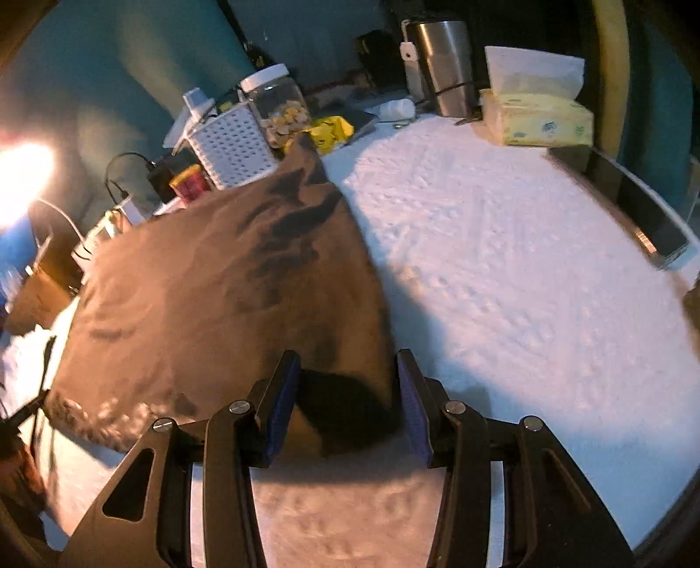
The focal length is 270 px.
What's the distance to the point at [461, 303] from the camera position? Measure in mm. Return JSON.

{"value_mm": 136}

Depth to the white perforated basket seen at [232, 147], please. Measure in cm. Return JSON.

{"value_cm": 30.8}

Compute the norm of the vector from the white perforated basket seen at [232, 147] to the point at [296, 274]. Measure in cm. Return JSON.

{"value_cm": 25.5}

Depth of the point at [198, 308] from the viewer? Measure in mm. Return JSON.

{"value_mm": 172}

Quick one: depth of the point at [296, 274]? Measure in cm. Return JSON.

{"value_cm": 17.4}

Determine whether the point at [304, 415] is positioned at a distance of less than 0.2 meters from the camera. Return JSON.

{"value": true}

